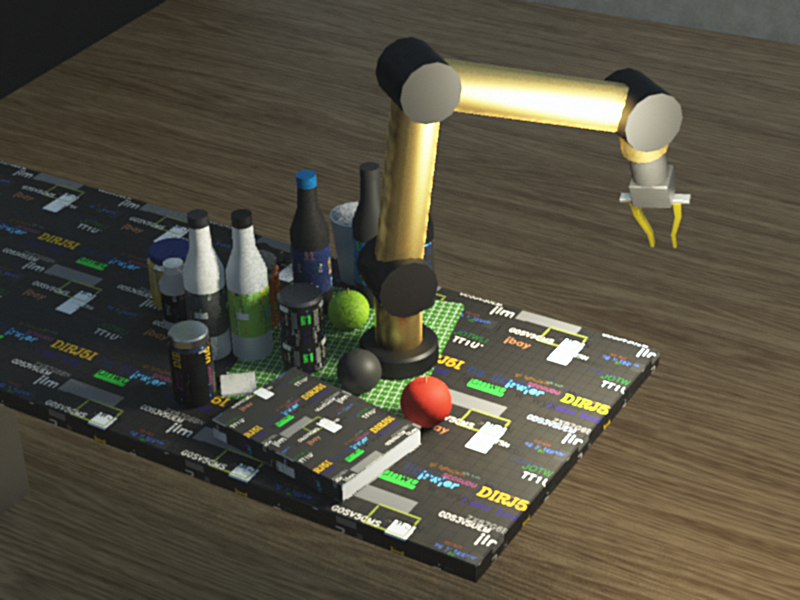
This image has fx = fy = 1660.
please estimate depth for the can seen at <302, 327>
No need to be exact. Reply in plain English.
Looking through the camera, the can seen at <302, 327> is about 2.4 metres away.
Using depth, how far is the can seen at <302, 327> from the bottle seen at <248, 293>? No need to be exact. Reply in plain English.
The estimated distance from the bottle seen at <248, 293> to the can seen at <302, 327> is 0.1 metres.
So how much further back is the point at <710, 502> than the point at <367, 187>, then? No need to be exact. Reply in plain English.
The front-to-back separation from the point at <367, 187> back to the point at <710, 502> is 0.9 metres.
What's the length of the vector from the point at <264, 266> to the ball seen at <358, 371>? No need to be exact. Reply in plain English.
The distance separating the point at <264, 266> and the ball seen at <358, 371> is roughly 0.2 metres.
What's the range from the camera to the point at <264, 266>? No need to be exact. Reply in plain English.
The point at <264, 266> appears at a camera distance of 2.4 metres.
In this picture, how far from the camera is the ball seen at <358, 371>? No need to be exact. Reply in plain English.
In this image, the depth of the ball seen at <358, 371> is roughly 2.3 metres.
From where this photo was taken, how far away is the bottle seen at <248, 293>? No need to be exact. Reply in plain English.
Seen from the camera, the bottle seen at <248, 293> lies at a depth of 2.4 metres.
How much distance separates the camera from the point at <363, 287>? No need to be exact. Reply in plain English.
The camera is separated from the point at <363, 287> by 2.6 metres.
